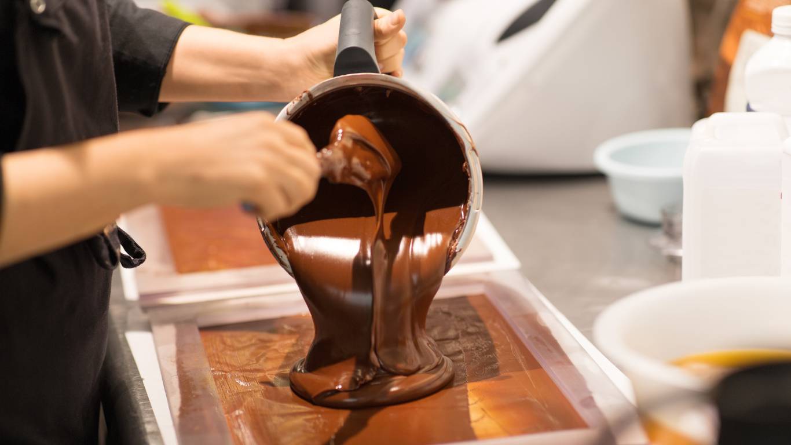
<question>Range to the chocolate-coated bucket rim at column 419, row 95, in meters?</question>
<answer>1.056 m.</answer>
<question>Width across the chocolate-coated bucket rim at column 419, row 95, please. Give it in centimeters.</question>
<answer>17.7 cm.</answer>
